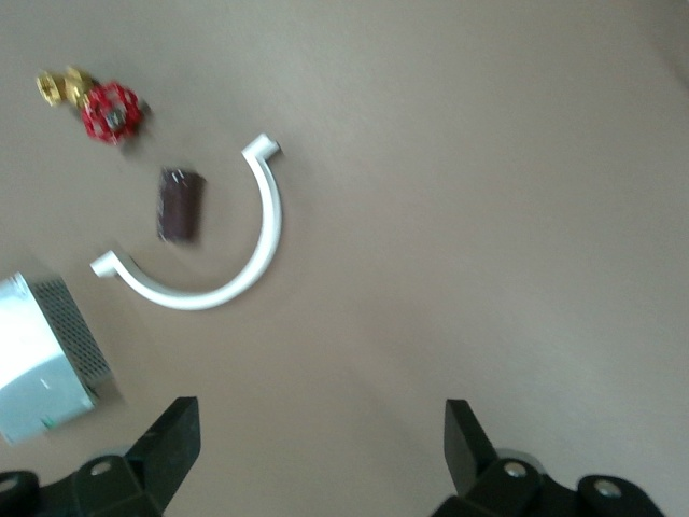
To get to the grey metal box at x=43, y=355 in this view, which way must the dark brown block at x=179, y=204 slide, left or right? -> left
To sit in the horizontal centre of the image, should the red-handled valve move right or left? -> right
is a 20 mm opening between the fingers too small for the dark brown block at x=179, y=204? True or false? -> true
